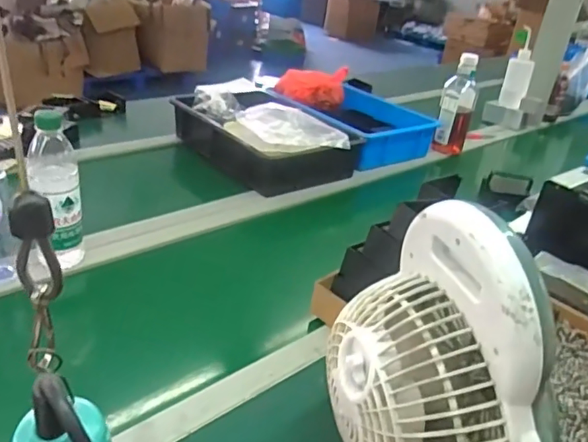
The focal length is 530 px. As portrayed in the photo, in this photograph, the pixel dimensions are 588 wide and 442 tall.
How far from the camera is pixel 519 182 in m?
1.168

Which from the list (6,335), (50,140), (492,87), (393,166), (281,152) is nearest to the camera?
(50,140)

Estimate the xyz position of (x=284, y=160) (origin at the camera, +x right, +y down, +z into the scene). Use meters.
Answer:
(-0.018, -0.118, 1.040)

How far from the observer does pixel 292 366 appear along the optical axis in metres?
0.657

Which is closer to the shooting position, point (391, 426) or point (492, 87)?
point (391, 426)

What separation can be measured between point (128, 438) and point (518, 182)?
3.156ft

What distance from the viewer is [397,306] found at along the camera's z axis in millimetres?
441

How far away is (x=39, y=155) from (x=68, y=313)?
0.830 feet

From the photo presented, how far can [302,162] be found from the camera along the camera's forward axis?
107.0cm

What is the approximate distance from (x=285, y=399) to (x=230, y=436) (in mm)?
79

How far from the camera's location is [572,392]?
0.632m

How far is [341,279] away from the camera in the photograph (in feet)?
2.308

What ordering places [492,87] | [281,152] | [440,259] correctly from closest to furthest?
[440,259] → [281,152] → [492,87]

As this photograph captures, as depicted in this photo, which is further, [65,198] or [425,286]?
[65,198]

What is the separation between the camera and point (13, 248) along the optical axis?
765mm

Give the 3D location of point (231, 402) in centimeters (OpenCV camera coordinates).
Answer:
(-7.0, 20.5, 60.2)

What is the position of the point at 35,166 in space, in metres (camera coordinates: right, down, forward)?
(-0.339, -0.072, 0.696)

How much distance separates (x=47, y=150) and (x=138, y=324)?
380mm

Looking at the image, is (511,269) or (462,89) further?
(462,89)

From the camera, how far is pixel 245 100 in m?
1.327

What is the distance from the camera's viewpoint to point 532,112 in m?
1.705

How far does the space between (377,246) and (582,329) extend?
31.7 centimetres

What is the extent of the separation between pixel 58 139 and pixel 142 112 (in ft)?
2.662
